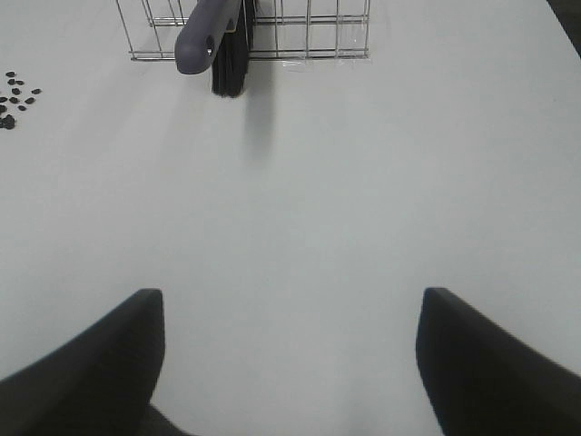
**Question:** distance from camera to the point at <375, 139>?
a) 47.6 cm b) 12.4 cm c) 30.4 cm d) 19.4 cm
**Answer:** a) 47.6 cm

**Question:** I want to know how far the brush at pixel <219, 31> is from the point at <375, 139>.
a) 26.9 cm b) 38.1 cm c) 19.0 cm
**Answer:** c) 19.0 cm

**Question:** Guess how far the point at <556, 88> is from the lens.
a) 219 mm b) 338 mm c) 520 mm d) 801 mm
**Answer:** c) 520 mm

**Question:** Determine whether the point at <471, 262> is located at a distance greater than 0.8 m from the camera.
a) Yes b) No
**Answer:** b) No

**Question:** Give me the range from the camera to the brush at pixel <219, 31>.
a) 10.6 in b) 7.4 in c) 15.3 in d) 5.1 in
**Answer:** c) 15.3 in

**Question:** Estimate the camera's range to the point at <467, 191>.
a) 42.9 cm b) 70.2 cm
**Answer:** a) 42.9 cm

